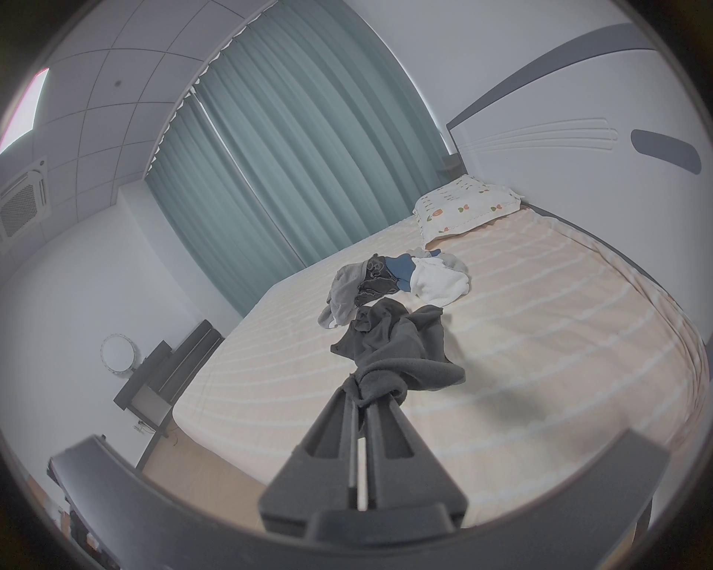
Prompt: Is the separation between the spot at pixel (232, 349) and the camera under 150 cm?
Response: yes

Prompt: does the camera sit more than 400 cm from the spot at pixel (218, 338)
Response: no

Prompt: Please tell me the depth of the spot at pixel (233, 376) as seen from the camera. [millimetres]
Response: roughly 744 mm

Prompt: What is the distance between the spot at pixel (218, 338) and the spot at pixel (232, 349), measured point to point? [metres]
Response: roughly 1.84 m

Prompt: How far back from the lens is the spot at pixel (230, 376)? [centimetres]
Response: roughly 76 cm

